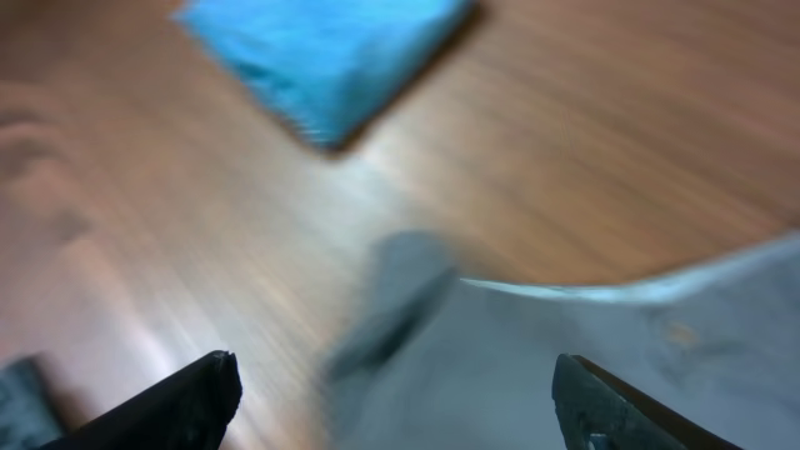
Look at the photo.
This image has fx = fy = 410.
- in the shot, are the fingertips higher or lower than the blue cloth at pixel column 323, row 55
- Lower
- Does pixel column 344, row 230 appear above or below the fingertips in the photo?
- Above
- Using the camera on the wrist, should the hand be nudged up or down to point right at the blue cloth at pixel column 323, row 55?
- Up
